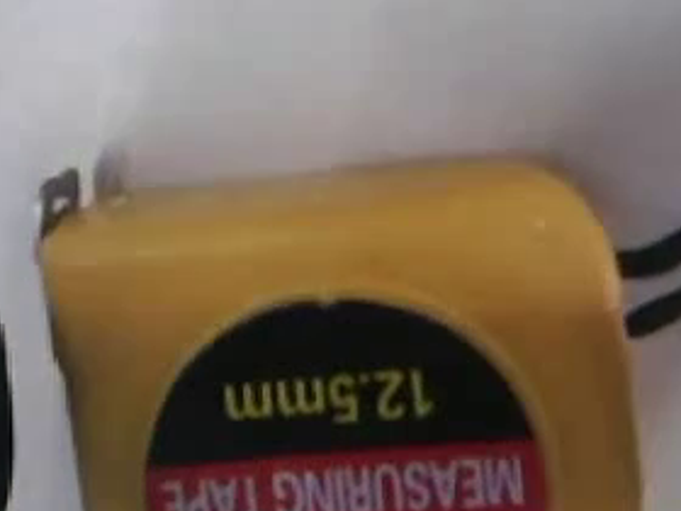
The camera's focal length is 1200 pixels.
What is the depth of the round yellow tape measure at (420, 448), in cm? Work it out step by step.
True size ~ 5.7 cm
Edges: (82, 480), (634, 428)
Size in pixels = sqrt((634 - 82)**2 + (480 - 428)**2) = 554 px
Distance = focal length * true size / size in pixels = 1200 * 5.7 / 554 = 12.3 cm
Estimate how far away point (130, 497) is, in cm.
12.3
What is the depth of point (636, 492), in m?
0.123
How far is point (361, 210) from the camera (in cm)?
12.2
